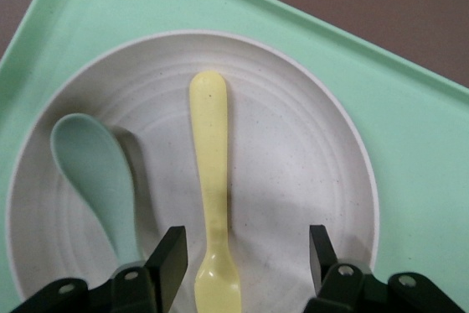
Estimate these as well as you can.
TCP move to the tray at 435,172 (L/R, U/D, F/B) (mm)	110 right; 27 up; 29 forward
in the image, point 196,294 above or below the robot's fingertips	below
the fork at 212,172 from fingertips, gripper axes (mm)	22 left; 28 up; 27 forward
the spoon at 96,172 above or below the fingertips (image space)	above
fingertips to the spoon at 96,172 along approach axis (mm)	20
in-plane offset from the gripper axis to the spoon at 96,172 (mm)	85 left; 30 up
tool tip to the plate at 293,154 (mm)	55
